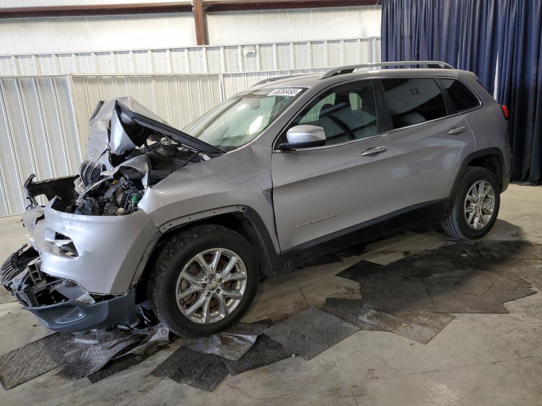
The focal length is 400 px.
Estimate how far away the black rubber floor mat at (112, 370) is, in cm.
237.7
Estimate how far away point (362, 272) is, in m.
3.396
